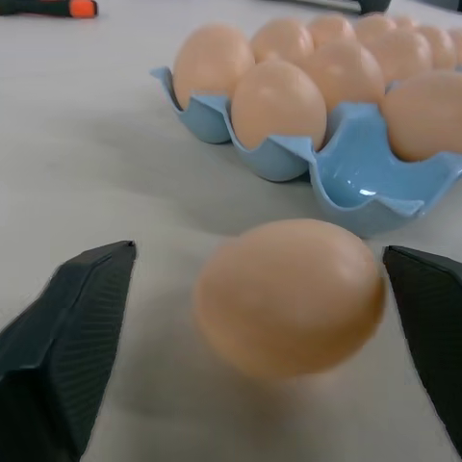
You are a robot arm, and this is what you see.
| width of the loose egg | 0.046 meters |
